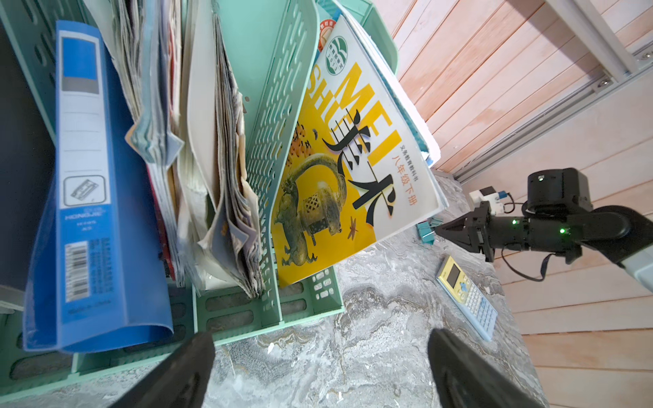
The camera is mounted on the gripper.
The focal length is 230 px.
Which one is less deep in the scene, the file holder at pixel x=268, y=176 or the point at x=282, y=149?
Answer:
the point at x=282, y=149
Camera-to-point at x=195, y=248 range?
Answer:
12.5cm
How much depth separates the point at x=82, y=356 from the point at x=494, y=173?
Answer:
50.0cm
What is the direct line distance between the file holder at pixel x=268, y=176 and the point at x=558, y=223?
Answer:
44.1cm
Am I right that the point at x=518, y=339 is closer to the camera than the point at x=558, y=223, or not? (yes/no)
Answer:
no
Estimate the camera's range to the point at x=426, y=161.
Answer:
18.1cm
